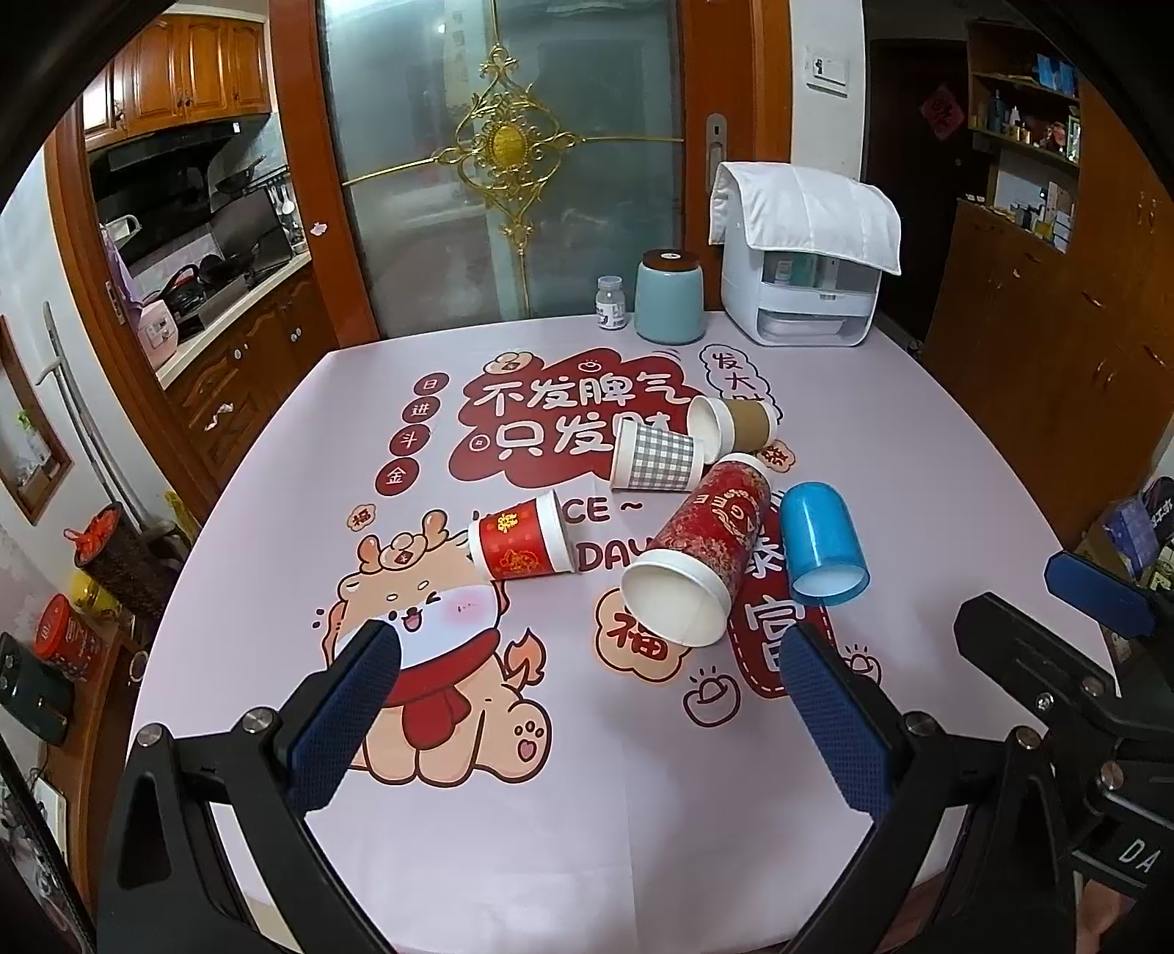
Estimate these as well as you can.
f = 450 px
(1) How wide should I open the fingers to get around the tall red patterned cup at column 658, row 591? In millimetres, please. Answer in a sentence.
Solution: The tall red patterned cup at column 658, row 591 measures 70 millimetres across.
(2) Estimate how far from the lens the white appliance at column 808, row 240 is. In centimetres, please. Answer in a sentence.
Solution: Along the camera's viewing axis, the white appliance at column 808, row 240 is 51.1 centimetres out.
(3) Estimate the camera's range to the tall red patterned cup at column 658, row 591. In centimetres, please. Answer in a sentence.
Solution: The camera is separated from the tall red patterned cup at column 658, row 591 by 35.3 centimetres.
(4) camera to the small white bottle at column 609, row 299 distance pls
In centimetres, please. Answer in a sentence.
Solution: The small white bottle at column 609, row 299 lies at roughly 69.5 centimetres from the camera.
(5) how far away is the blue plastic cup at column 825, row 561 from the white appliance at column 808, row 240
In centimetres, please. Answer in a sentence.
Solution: The vector from the white appliance at column 808, row 240 to the blue plastic cup at column 825, row 561 has a length of 47.8 centimetres.
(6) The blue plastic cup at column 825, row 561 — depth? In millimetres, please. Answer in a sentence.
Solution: The distance between the lens and the blue plastic cup at column 825, row 561 is 320 millimetres.
